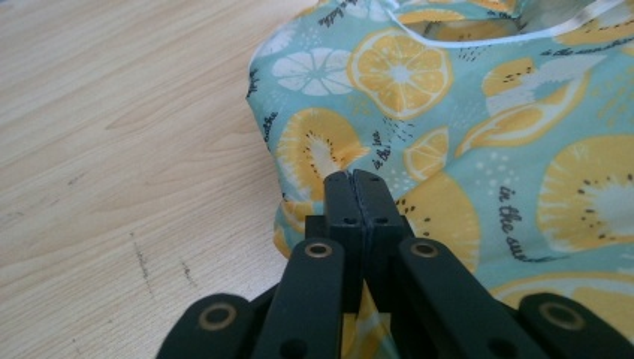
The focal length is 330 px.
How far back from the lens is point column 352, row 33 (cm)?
about 16.7 centimeters
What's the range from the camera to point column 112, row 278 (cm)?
about 17.7 centimeters
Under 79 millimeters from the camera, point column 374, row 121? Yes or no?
no
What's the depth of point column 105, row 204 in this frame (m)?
about 0.196 meters
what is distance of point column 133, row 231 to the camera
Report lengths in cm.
about 18.7 centimeters
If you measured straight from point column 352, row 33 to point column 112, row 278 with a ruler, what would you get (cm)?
about 18.4 centimeters
